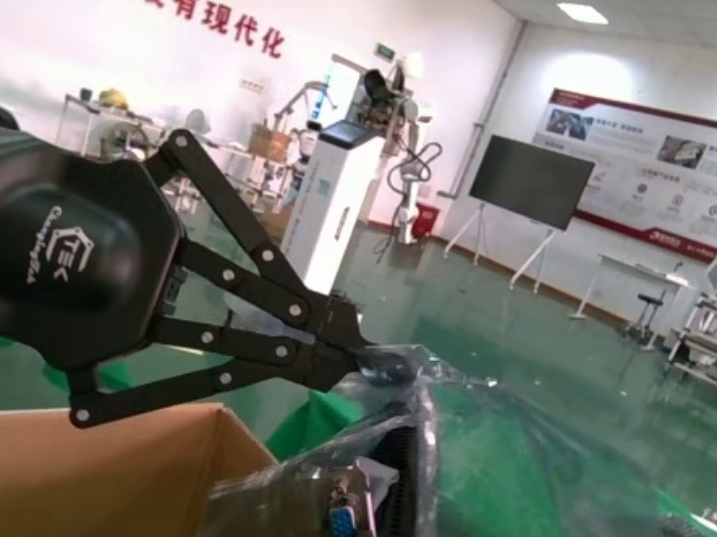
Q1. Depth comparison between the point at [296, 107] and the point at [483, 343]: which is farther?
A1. the point at [296, 107]

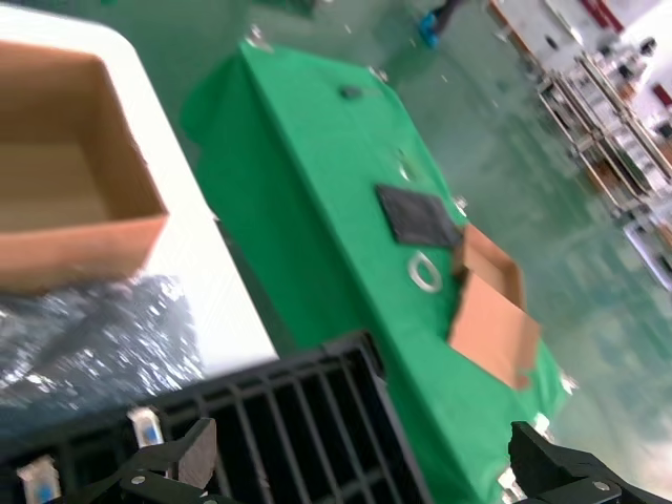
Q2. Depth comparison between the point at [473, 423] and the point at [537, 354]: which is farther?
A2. the point at [537, 354]

